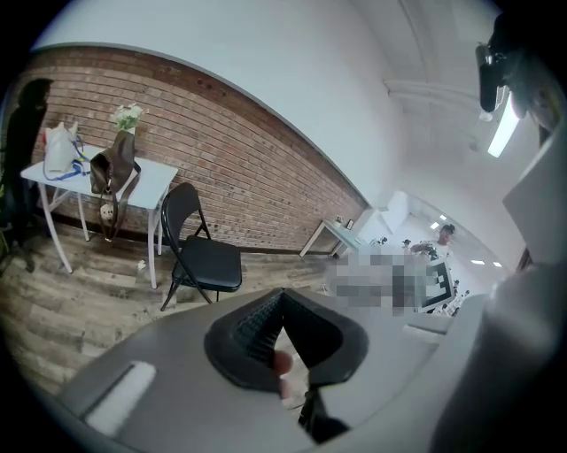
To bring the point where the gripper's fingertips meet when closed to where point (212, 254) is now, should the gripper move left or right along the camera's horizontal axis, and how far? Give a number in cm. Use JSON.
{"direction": "left", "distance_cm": 47.0}

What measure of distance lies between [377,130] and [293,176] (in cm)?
134.9

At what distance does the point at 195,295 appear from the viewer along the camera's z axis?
2.769ft

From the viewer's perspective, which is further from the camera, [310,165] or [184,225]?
[310,165]

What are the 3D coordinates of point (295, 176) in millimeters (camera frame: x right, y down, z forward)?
(126, -496, 1348)

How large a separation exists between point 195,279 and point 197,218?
0.694 meters

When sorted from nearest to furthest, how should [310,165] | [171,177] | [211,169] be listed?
[171,177], [211,169], [310,165]

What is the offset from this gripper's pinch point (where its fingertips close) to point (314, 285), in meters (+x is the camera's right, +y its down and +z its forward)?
(0.432, 0.808, 1.635)

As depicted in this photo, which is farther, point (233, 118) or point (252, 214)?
point (252, 214)

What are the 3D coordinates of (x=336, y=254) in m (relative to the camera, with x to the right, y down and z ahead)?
(1.243, 0.721, 2.985)

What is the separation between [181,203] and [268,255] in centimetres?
141.7

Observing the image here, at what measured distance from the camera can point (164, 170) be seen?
26.00 inches

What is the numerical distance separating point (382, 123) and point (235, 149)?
6.174 feet

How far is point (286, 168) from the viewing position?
49.09 inches

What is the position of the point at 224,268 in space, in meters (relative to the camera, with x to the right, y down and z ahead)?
(-0.359, 0.274, 0.756)

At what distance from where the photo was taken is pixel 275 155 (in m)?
1.113

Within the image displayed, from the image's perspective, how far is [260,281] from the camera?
52.87 inches

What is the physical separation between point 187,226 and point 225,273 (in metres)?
0.686

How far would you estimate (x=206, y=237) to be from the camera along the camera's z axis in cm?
122.7

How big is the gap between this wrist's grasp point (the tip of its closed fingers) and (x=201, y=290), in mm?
717

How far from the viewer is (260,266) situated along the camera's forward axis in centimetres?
152.9

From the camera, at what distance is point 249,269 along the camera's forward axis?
1404 millimetres

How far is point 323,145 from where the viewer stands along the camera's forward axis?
1127 mm

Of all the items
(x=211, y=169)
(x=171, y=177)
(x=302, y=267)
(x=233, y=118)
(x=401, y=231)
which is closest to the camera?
(x=171, y=177)

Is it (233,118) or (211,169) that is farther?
(211,169)

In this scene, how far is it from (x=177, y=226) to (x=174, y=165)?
60.9 centimetres

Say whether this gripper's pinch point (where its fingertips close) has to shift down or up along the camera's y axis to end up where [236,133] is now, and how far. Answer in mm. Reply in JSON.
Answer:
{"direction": "up", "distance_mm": 734}
